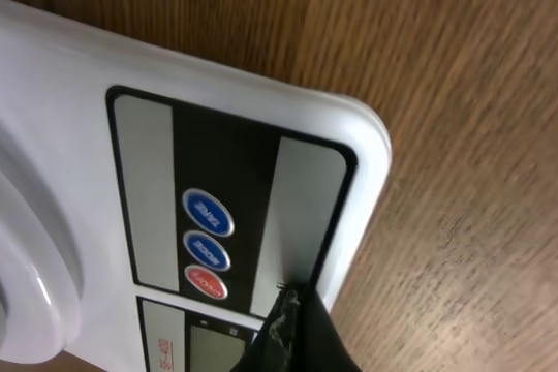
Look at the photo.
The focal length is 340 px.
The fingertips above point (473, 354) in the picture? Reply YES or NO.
YES
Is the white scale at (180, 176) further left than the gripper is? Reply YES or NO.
YES
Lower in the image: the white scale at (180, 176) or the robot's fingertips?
the robot's fingertips
